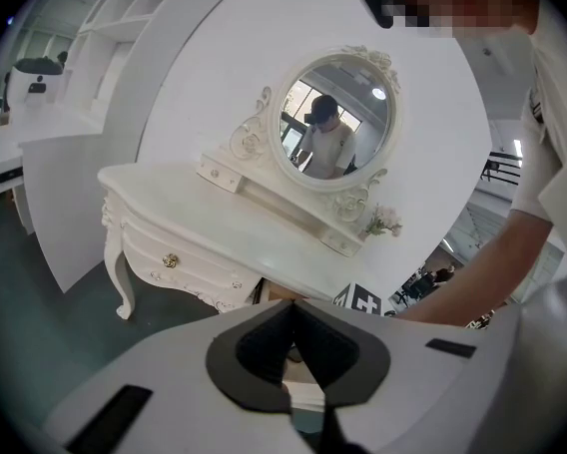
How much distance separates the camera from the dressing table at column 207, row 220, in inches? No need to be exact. Around 14 in.
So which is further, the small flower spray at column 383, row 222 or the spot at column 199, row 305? The small flower spray at column 383, row 222.
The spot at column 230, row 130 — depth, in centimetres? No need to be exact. Around 54 cm.
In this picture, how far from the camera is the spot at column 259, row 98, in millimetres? Around 483 mm.
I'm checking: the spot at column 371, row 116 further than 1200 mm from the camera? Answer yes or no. No.
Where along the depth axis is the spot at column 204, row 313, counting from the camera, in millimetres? Around 359 mm.
